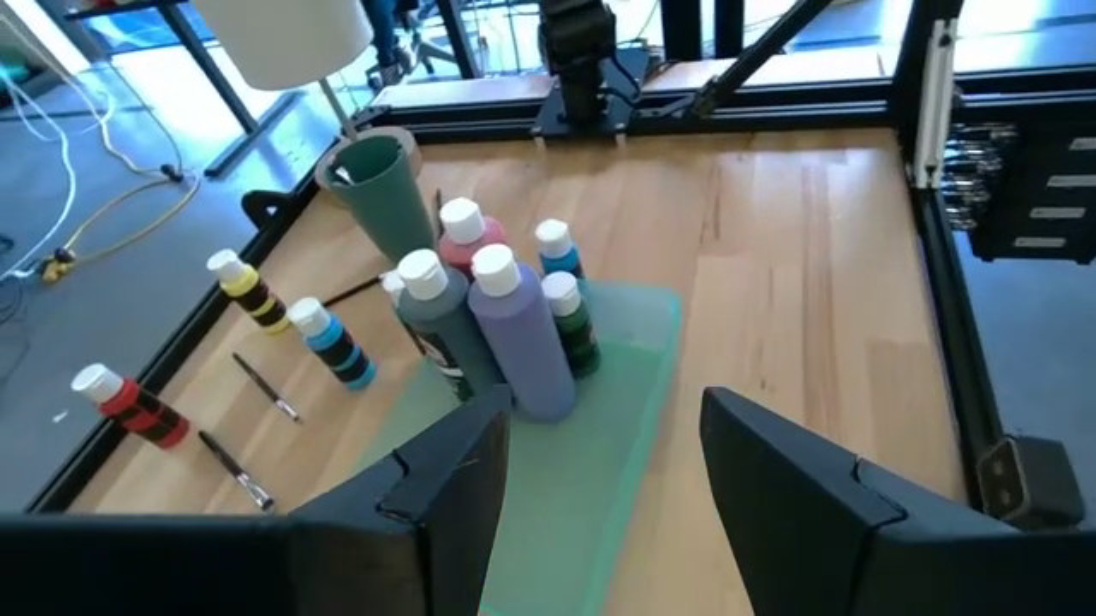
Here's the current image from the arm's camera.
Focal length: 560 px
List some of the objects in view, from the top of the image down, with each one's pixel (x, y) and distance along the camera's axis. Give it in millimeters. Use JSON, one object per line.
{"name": "white lamp", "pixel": [274, 45], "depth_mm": 559}
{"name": "green cup", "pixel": [374, 177], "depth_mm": 581}
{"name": "pink paint bottle", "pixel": [466, 230], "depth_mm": 385}
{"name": "blue paint bottle", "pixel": [557, 252], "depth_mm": 456}
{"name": "yellow striped paint bottle", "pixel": [238, 279], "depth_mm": 541}
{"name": "purple paint bottle", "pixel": [506, 298], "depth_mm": 355}
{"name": "gray paint bottle", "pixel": [432, 303], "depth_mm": 364}
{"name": "green paint bottle", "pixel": [571, 313], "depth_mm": 413}
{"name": "blue paint bottle", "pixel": [324, 332], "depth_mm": 465}
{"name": "red striped paint bottle", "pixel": [124, 401], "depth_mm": 473}
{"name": "green plastic tray", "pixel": [572, 485], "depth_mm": 414}

